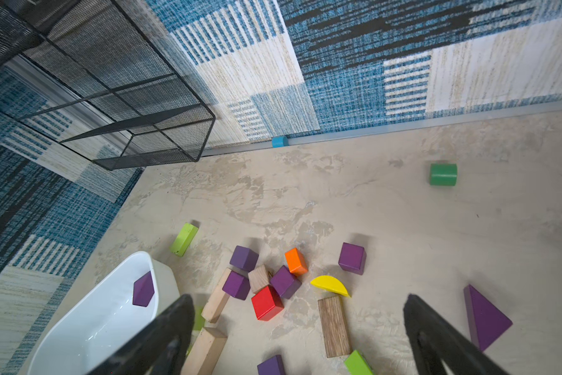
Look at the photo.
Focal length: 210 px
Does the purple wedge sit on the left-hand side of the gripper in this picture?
No
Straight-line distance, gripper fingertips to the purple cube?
20.7 centimetres
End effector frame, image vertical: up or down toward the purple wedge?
Down
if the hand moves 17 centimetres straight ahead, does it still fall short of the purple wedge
No
